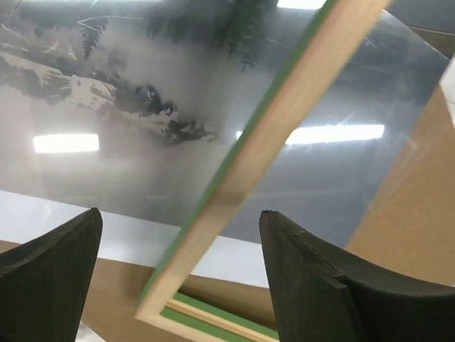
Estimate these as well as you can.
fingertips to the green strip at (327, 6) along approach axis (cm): 3.7
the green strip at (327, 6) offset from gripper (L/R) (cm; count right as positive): 5.1
